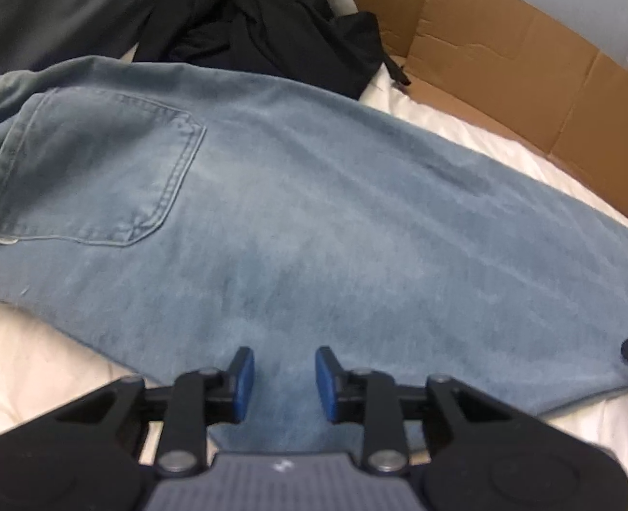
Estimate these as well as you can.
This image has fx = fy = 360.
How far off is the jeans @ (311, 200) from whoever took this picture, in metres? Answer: It's roughly 0.24 m from the lens.
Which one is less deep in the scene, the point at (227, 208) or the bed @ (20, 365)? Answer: It's the bed @ (20, 365).
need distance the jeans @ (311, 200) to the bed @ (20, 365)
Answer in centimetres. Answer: Around 21 cm.
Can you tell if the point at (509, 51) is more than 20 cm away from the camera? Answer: Yes.
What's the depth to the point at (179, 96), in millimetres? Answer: The camera is 264 mm from the point at (179, 96).
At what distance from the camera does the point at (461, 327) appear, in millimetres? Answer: Roughly 205 mm from the viewpoint.
